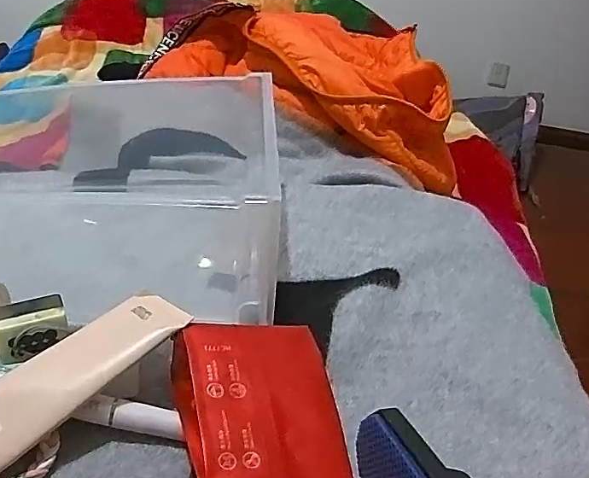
Q: What distance is the grey blanket @ (442, 299) from the camera at, in cm? Answer in a sentence. It may not be in the frame, in which case answer skip.
A: The photo places the grey blanket @ (442, 299) at a depth of 27 centimeters.
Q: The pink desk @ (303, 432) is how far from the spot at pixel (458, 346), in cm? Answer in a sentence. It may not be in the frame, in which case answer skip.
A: skip
Q: How much distance separates the camera from the spot at pixel (532, 153), in cm? Answer in a sentence.
A: The estimated depth of the spot at pixel (532, 153) from the camera is 165 centimeters.
